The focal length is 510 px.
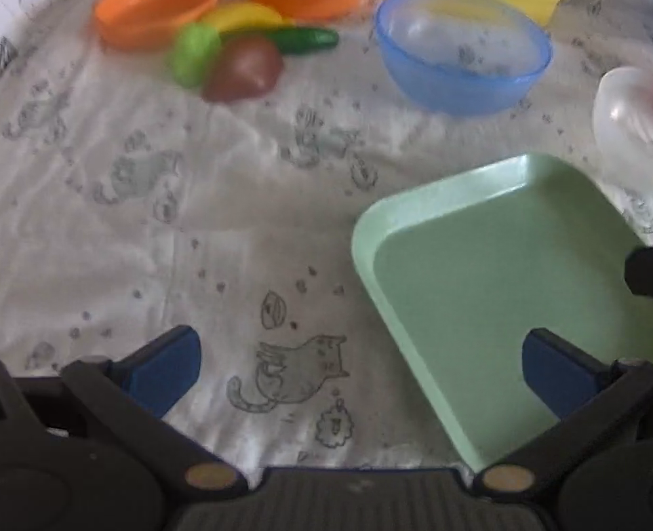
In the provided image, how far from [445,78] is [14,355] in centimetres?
24.9

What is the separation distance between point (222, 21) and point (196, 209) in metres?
0.142

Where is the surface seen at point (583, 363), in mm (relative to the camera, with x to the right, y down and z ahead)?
(59, 24, 105)

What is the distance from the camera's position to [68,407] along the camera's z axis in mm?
87

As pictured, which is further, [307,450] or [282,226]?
[282,226]

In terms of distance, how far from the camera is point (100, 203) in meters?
0.240

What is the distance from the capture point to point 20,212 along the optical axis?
0.779 feet

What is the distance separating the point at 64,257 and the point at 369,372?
0.153 m

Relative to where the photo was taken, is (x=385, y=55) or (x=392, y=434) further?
(x=385, y=55)

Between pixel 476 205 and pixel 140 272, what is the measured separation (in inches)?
6.50

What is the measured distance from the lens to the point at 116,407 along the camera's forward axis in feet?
0.265

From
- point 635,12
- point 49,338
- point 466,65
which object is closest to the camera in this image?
point 49,338

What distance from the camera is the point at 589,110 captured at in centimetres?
28.7

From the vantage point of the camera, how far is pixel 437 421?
18.5 centimetres

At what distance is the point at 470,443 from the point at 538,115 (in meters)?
0.205

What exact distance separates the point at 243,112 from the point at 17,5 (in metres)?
0.295

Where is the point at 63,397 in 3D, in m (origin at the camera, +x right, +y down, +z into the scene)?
(-0.052, 0.027, 0.087)

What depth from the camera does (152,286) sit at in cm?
21.6

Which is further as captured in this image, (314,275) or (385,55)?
(385,55)

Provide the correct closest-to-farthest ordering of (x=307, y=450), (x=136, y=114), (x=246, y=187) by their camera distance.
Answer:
(x=307, y=450) < (x=246, y=187) < (x=136, y=114)

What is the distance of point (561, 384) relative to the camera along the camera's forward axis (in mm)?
113

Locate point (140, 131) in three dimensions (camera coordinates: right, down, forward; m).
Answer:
(-0.107, -0.074, 0.267)

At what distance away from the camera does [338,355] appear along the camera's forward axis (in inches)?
7.92
